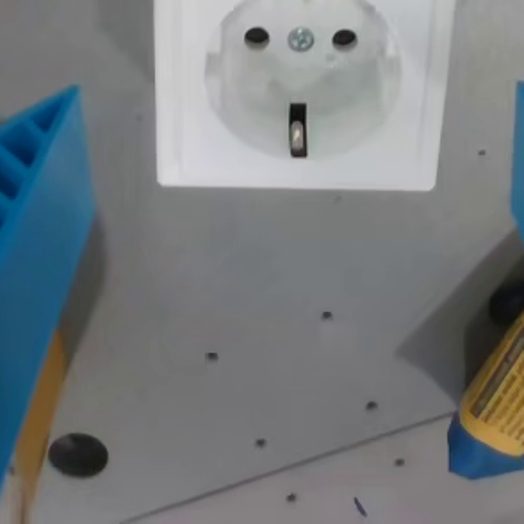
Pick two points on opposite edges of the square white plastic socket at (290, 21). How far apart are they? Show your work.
Physical size ~ 6.0 cm
Opposite edges: (155, 19), (451, 25)
Apparent size = sqrt((451 - 155)**2 + (25 - 19)**2) = 296 px
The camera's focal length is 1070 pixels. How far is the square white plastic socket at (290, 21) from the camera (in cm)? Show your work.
Distance from the camera = focal length * physical size / apparent size = 1070 * 6.0 / 296 = 21.7 cm
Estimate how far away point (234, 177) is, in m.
0.229
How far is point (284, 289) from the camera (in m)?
0.305
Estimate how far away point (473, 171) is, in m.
0.289
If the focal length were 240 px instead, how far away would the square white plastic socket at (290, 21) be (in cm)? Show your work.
Distance from the camera = focal length * physical size / apparent size = 240 * 6.0 / 296 = 4.9 cm
